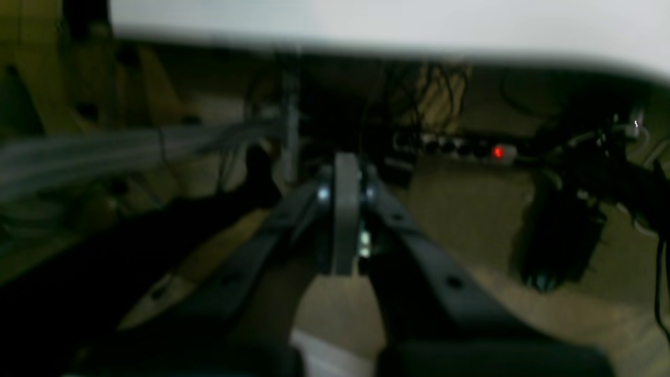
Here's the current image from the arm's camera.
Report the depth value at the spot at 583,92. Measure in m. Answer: ~0.662 metres
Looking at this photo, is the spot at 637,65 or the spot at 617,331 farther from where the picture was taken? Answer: the spot at 617,331
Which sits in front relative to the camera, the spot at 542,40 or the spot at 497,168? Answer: the spot at 542,40
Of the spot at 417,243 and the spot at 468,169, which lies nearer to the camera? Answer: the spot at 417,243
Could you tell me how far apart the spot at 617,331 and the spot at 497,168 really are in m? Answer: ~0.606 metres
